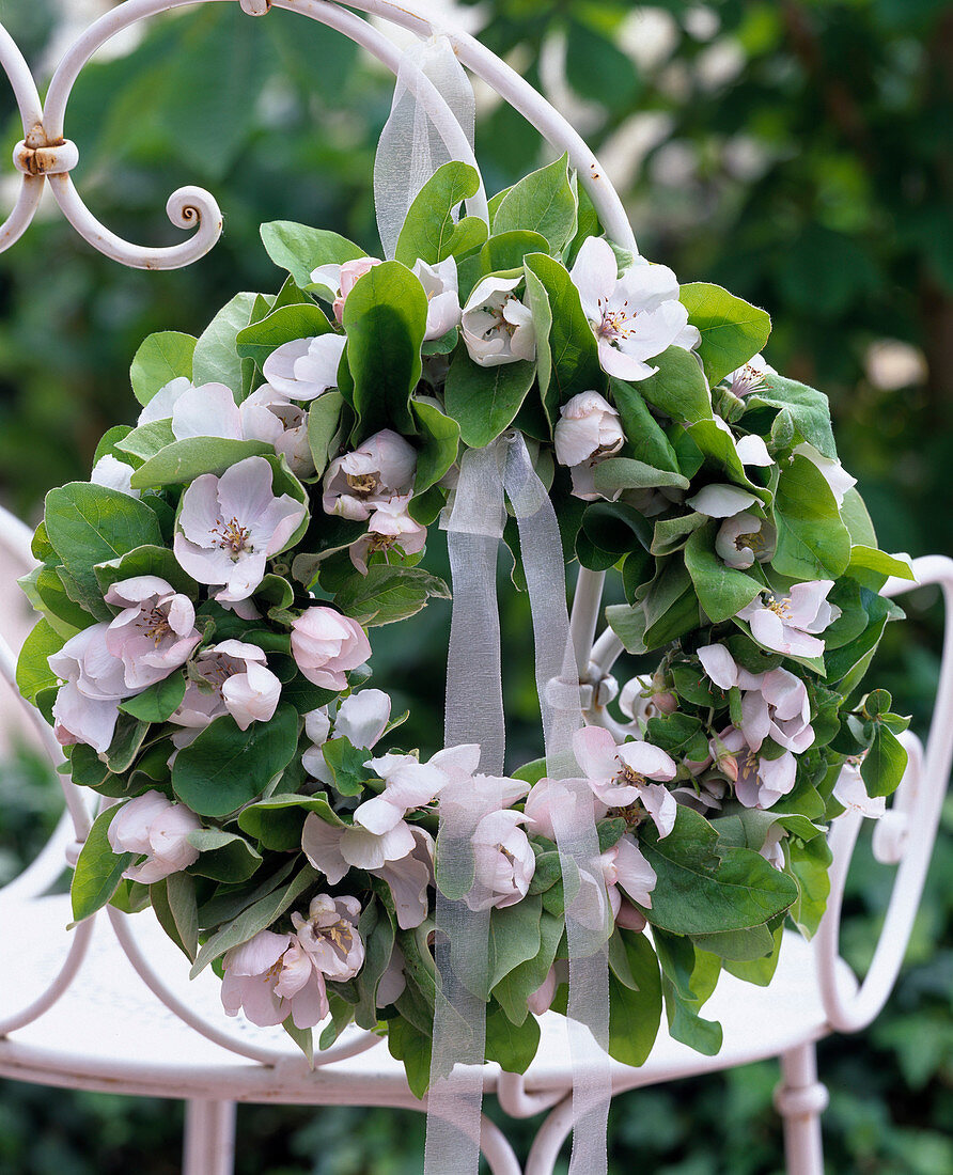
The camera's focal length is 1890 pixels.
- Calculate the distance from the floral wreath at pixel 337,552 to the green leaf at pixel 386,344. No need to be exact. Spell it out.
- eight centimetres
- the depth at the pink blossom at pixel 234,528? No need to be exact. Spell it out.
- sixty-eight centimetres
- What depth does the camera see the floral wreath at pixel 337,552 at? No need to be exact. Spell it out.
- seventy-one centimetres
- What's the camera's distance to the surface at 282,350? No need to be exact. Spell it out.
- seventy centimetres
